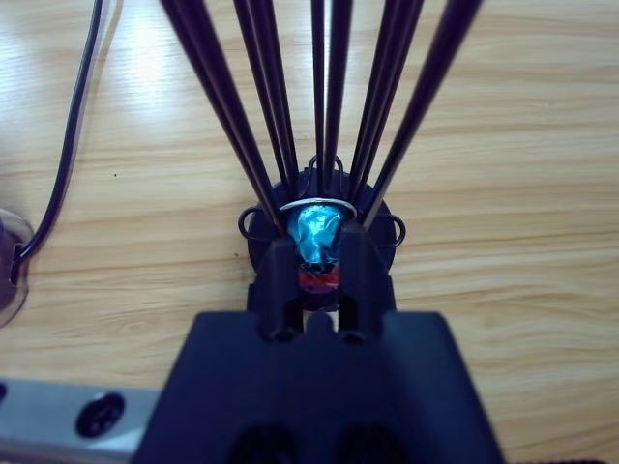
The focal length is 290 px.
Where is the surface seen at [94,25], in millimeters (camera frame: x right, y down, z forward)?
(-210, -207, 259)

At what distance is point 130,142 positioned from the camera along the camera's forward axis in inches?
9.36

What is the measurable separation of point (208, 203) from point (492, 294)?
229 millimetres

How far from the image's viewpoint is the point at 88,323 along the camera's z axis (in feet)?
0.661

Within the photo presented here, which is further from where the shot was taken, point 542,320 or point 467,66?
point 467,66

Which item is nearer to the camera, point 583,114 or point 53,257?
point 53,257

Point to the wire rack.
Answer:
(319, 207)

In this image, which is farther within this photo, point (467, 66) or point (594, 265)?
point (467, 66)

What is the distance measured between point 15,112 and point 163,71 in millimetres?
135

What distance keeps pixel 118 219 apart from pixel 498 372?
304 mm

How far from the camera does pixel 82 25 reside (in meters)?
0.267

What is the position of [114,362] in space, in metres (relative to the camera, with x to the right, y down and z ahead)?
(-0.140, 0.080, 0.196)

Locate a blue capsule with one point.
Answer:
(318, 233)

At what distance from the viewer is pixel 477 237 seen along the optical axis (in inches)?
8.94

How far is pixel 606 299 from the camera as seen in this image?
218 millimetres

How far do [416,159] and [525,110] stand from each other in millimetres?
118

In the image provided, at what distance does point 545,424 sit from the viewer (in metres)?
0.194

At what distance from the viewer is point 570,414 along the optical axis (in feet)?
0.646

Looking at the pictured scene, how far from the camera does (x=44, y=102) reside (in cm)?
24.5
